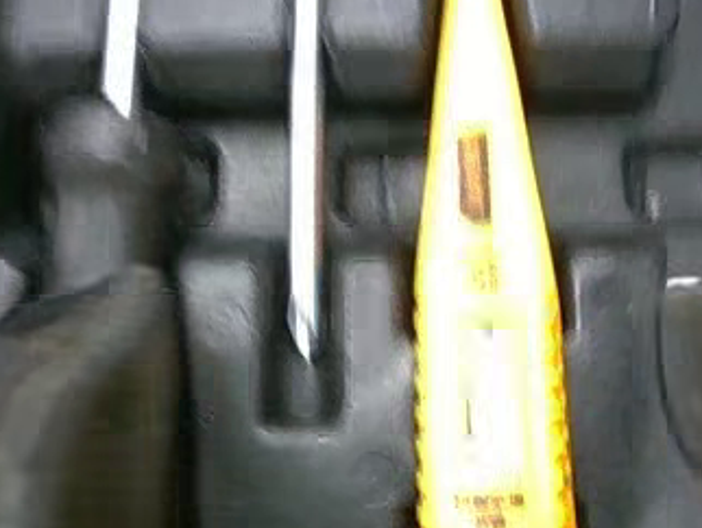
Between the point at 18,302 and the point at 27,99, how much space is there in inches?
1.16

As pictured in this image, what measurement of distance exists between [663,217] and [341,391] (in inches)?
2.15

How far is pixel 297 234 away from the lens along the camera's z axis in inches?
4.53

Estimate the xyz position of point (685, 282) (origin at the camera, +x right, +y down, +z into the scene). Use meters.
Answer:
(0.042, 0.002, 0.106)

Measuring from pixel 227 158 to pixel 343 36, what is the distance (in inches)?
0.97

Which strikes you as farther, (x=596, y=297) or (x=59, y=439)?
(x=596, y=297)

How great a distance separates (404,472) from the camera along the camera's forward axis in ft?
0.340

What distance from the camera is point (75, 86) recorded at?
12.2 cm

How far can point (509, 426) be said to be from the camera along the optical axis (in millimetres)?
98

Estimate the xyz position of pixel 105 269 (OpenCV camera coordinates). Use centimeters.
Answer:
(-3.1, 0.1, 11.0)

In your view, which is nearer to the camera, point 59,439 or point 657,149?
point 59,439

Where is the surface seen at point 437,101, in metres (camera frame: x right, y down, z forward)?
(0.011, -0.022, 0.113)

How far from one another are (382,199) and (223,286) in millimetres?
27

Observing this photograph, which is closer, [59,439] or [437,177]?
[59,439]

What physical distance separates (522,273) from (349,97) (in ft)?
0.125

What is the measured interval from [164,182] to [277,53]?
0.076 ft

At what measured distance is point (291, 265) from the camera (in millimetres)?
116

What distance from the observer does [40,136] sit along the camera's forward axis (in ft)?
0.410

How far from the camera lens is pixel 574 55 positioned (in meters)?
0.114

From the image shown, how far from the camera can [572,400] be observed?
10.6 cm

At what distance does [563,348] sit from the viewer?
109mm
